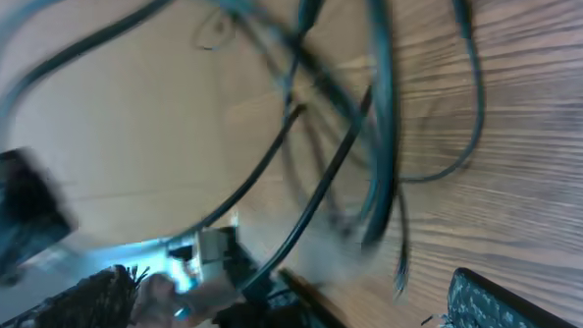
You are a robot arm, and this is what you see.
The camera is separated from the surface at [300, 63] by 486 mm.
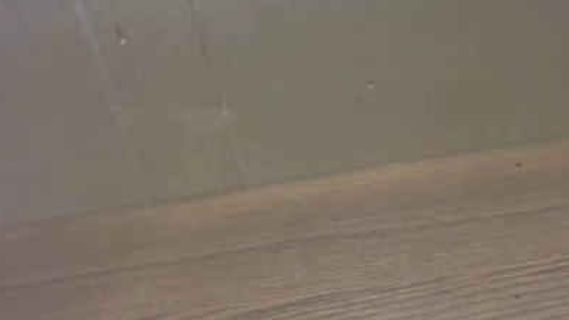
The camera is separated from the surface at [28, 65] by 646 mm.
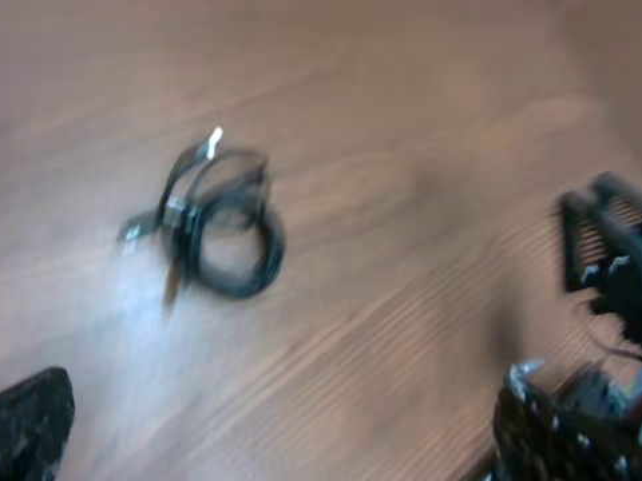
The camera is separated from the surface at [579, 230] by 362 mm.
